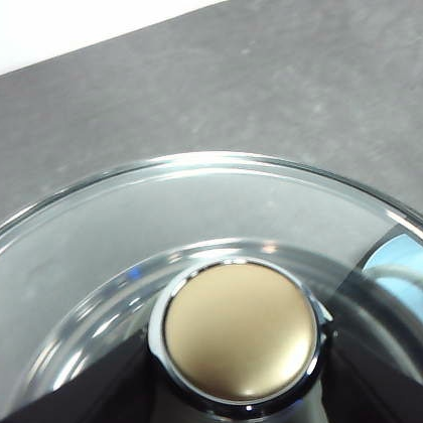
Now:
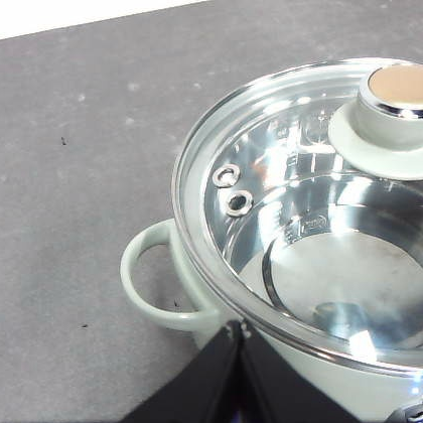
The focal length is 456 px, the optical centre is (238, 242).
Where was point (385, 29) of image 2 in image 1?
[249, 85]
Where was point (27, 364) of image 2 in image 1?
out of view
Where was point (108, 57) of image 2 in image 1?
out of view
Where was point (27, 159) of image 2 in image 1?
out of view
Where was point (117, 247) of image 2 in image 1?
out of view
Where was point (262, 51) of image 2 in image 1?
[119, 130]
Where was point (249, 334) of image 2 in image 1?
on the gripper
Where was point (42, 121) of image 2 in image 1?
out of view
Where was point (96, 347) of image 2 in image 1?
out of view
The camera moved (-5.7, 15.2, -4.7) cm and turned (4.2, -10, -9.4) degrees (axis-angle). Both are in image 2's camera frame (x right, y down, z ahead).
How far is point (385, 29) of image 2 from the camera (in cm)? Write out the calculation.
Match in image 1: (249, 85)
Lens distortion: small
Without the rotation = (249, 85) rotated by (-4.2, 10, 9.4) degrees = (351, 129)
Shift in y = 129 − 29 = 100 px
Pixels from centre = 129 − 242 = -113 px
Depth = (focal length × move down − pixels from centre × move ahead) / shift = (456 × 15.2 − (-113) × (-4.7)) / 100 = (6931.2 − 531.1) / 100 = 6400.1 / 100 = 64.0 cm
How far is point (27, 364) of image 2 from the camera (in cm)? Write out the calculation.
Match in image 1: out of view, so can't triangulate
Estimated depth ≈ 34.7 cm
